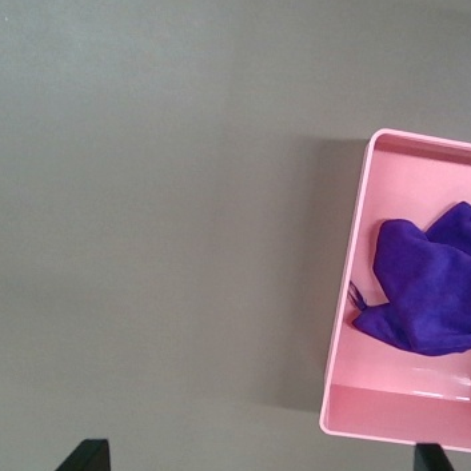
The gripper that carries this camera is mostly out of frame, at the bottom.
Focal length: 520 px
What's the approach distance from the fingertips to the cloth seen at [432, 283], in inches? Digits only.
15.9

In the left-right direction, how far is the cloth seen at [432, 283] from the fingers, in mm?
right: 158

